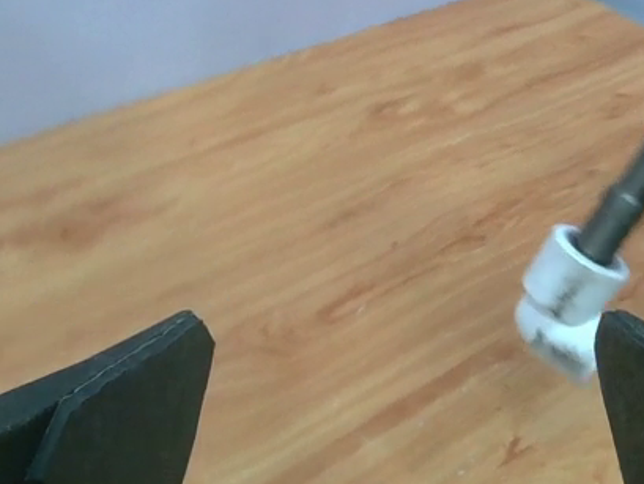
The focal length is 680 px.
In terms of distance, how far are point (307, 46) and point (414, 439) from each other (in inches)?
19.50

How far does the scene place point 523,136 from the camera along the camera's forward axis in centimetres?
63.8

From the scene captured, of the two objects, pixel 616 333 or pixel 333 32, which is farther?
pixel 333 32

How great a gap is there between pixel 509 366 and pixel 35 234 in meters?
0.389

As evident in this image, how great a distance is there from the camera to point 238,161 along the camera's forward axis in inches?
24.81

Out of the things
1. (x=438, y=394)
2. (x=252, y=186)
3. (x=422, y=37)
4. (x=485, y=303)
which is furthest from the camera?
(x=422, y=37)

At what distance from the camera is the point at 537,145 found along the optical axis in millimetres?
627

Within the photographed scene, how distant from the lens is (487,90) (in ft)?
2.279

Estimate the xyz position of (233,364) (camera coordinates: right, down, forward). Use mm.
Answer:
(-58, 83, 475)

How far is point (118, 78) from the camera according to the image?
686 millimetres

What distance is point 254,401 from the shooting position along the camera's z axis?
0.453 meters

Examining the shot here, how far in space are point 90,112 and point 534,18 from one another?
1.701 ft

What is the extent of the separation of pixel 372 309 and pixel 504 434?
132 mm

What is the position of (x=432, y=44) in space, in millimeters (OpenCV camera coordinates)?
(127, -226, 766)

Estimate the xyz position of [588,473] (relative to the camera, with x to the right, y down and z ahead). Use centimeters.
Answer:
(16.1, 14.0, 39.7)

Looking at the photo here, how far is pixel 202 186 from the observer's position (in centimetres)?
60.8

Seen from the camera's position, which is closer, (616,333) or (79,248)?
(616,333)

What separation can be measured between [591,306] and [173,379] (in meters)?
0.208

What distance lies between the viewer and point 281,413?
0.445 meters

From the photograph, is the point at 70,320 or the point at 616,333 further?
the point at 70,320

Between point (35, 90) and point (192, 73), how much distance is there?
0.151 m

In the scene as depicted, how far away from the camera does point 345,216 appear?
22.51 inches

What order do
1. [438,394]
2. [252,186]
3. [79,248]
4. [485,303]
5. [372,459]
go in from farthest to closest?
[252,186]
[79,248]
[485,303]
[438,394]
[372,459]
